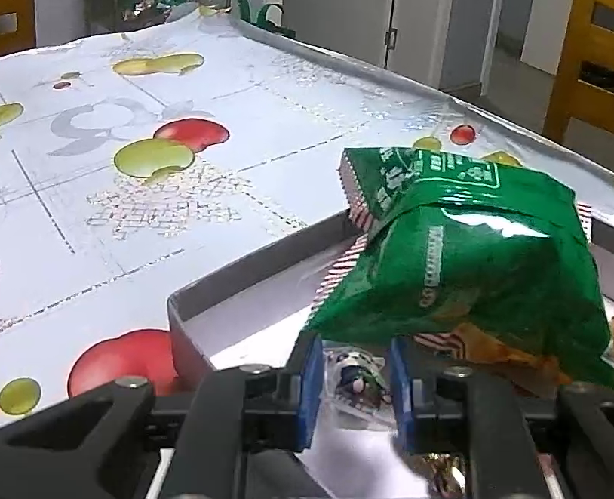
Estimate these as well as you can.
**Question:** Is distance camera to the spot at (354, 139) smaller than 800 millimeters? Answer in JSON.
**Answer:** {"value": true}

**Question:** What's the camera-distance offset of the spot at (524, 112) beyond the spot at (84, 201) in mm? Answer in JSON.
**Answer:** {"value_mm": 2195}

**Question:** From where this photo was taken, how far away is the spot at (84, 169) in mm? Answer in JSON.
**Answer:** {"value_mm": 346}

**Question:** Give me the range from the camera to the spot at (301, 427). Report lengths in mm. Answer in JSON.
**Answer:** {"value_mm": 106}

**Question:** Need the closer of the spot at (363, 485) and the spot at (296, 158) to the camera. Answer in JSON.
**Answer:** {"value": "spot at (363, 485)"}

